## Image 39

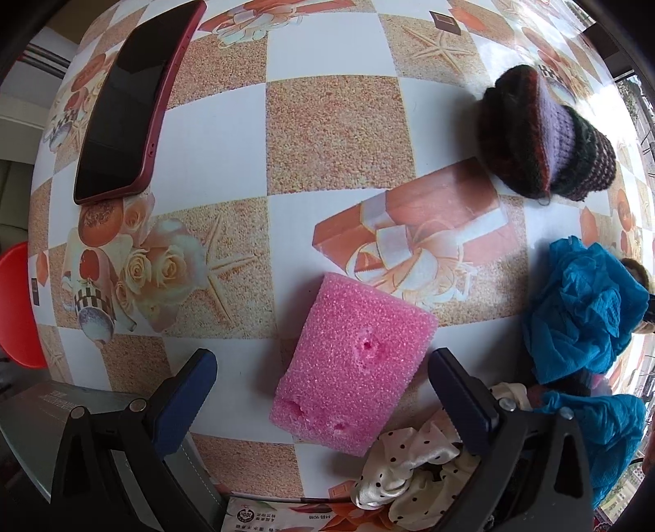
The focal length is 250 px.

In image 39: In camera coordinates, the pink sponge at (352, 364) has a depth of 9 centimeters.
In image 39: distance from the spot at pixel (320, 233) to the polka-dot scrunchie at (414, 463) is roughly 11 centimeters
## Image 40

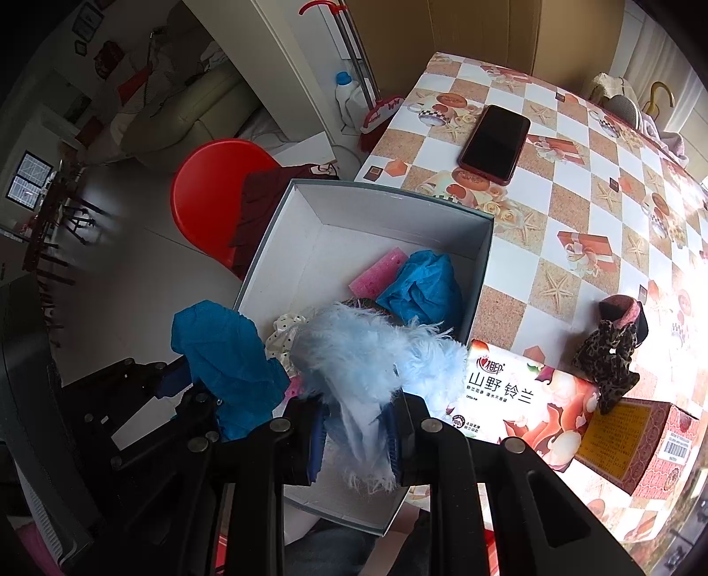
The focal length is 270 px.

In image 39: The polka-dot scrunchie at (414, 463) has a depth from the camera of 8 centimeters.
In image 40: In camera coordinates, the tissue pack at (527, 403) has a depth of 19 centimeters.
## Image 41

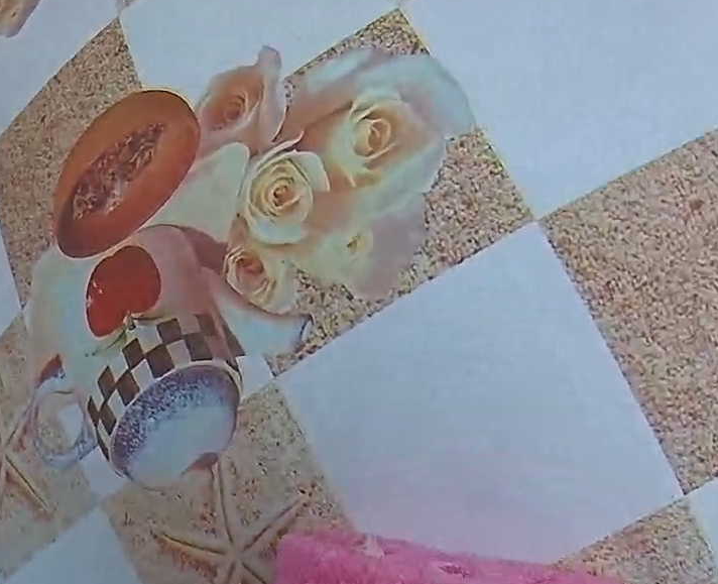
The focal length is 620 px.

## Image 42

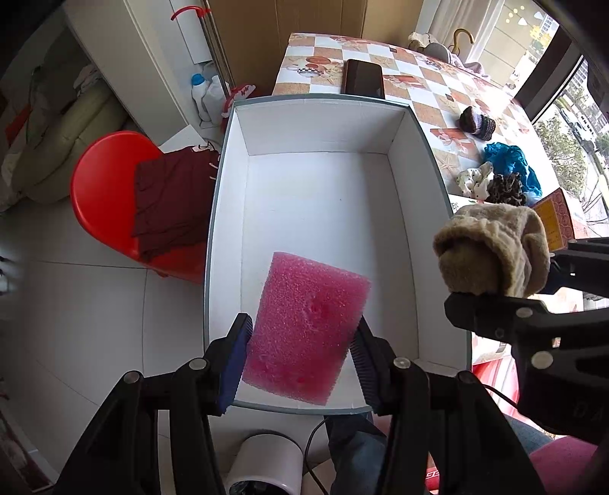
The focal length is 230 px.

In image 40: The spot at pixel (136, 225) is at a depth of 145 centimeters.
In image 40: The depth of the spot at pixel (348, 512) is 19 centimeters.
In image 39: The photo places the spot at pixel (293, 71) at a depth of 9 centimeters.
